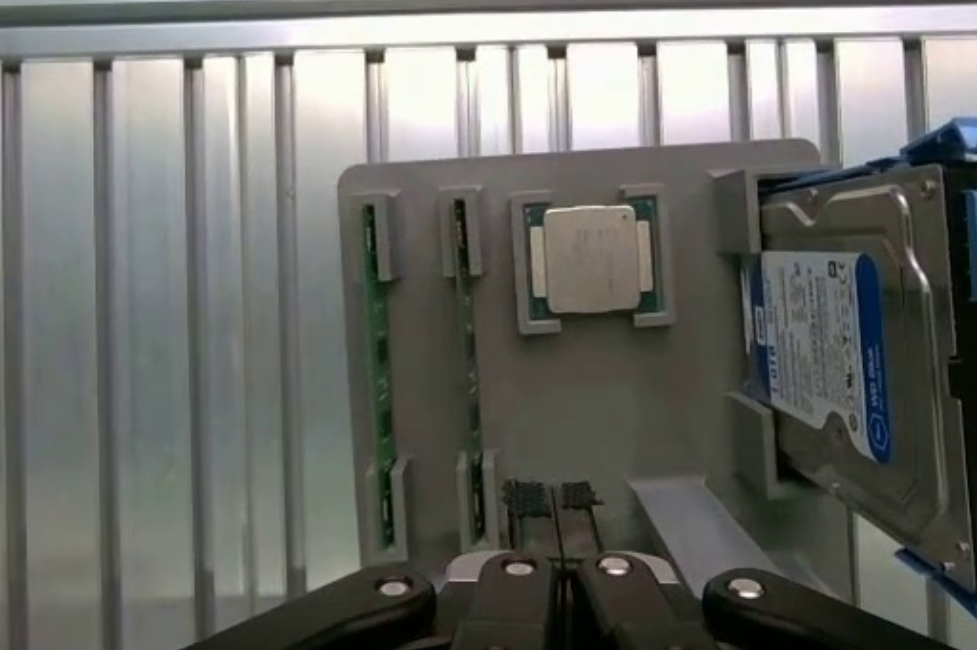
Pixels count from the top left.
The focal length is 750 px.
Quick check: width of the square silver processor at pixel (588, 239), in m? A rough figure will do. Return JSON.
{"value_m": 0.04}

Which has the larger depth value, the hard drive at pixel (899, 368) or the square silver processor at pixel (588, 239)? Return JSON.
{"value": "square silver processor"}

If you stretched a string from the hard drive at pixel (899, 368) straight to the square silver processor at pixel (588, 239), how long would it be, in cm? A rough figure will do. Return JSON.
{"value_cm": 14}

